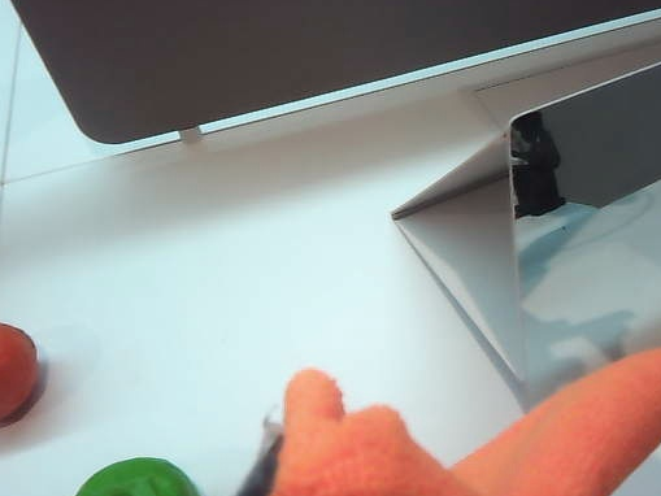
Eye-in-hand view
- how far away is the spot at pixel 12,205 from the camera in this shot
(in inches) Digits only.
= 24.5
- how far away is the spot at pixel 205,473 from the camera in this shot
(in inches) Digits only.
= 16.8
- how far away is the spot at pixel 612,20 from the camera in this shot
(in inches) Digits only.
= 27.3
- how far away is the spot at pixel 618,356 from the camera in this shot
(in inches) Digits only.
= 17.0
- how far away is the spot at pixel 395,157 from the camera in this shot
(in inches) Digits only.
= 24.2
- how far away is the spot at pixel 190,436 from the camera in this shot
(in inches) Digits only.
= 17.5
